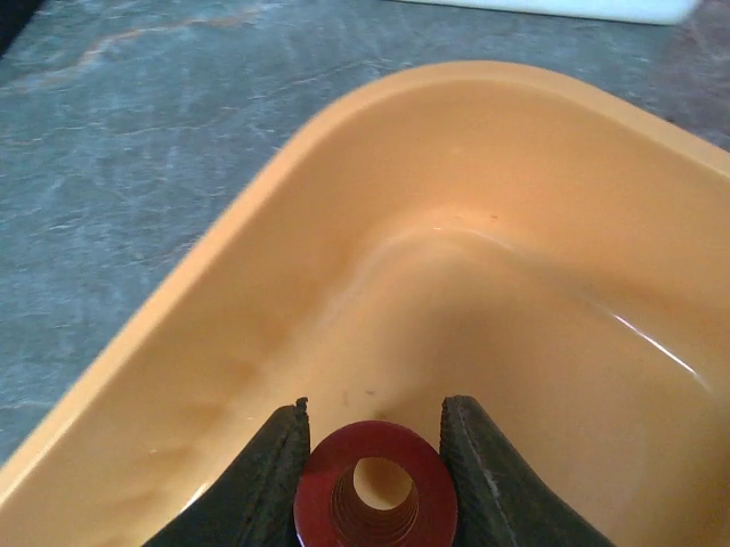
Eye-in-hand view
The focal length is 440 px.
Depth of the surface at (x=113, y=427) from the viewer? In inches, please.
about 3.7in
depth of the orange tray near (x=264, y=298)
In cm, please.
about 11.6cm
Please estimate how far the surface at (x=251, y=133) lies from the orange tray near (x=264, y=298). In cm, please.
about 8.6cm
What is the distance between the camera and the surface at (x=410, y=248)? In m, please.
about 0.152m
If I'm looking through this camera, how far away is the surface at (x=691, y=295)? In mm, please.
about 120mm
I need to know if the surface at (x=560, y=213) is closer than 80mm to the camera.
nope
